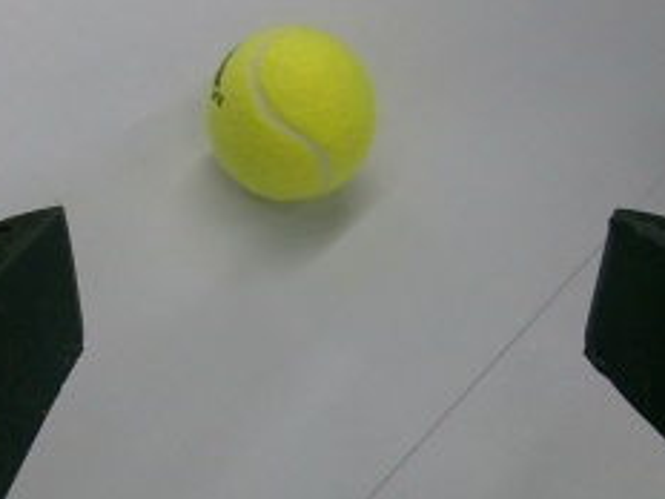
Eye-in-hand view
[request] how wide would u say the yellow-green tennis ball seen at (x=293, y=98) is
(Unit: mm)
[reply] 62
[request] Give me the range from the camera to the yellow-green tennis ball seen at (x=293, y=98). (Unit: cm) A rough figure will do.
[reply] 22
